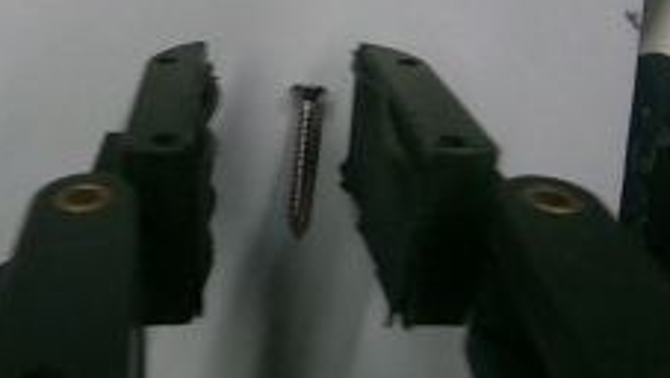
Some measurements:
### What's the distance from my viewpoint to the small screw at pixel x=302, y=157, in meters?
Approximately 0.109 m.

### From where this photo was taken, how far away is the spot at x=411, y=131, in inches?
Approximately 3.2 in.

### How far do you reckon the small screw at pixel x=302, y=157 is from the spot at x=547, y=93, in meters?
Approximately 0.046 m.

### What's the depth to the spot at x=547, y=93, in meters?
Approximately 0.120 m.

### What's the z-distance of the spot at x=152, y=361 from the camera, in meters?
Approximately 0.099 m.

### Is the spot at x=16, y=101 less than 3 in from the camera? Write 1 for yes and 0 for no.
0

